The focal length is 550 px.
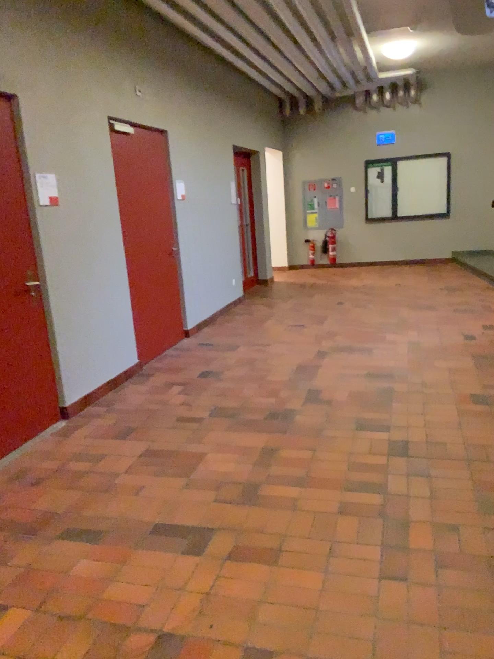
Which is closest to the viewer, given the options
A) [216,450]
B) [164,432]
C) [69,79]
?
[216,450]

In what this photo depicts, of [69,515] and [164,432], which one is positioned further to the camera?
[164,432]

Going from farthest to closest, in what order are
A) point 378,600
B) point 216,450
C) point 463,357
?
point 463,357 > point 216,450 > point 378,600

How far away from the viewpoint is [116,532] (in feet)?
8.01

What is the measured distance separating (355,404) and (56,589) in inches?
89.0

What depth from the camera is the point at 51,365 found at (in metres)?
3.74

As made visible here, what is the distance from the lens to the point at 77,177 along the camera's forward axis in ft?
13.5

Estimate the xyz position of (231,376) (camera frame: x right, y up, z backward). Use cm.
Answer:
(-12, -44, -452)

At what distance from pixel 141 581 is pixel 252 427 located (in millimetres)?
1495

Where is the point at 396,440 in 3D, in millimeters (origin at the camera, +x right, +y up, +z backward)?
(869, -681, -3158)

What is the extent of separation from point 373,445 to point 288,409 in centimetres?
77

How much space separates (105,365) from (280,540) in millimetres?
2605

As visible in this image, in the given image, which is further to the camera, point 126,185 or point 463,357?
point 126,185

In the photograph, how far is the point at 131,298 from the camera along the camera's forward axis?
4.97m

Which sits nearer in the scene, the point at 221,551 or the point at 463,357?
the point at 221,551

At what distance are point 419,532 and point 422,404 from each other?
4.85ft

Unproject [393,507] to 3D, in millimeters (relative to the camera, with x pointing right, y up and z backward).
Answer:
(673, -841, -2486)

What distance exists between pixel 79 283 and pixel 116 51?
208 cm

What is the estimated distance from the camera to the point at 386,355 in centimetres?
475

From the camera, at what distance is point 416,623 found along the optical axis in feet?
5.99

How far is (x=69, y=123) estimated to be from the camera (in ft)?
13.2

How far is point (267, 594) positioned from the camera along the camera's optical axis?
6.53 feet

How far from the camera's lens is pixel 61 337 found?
3.88m
